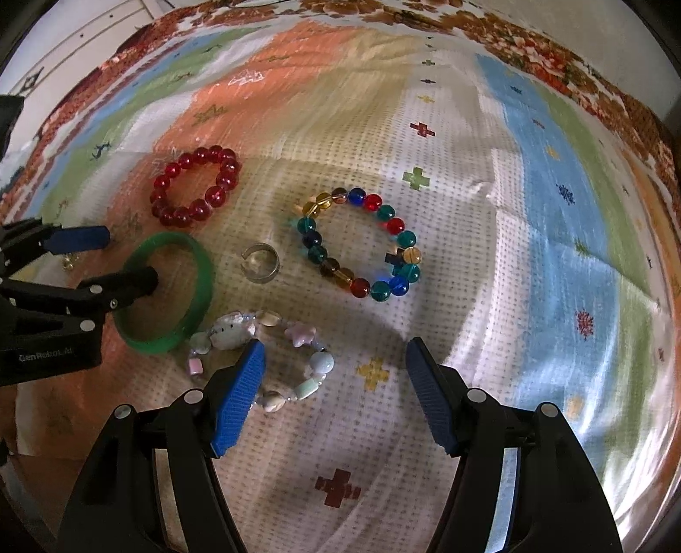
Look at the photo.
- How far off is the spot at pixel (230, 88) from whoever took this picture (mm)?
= 210
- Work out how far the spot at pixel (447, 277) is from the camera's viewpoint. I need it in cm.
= 12.9
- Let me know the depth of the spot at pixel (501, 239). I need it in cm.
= 13.7
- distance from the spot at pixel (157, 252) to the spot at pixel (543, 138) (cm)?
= 36.2
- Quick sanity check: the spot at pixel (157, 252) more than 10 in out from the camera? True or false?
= false
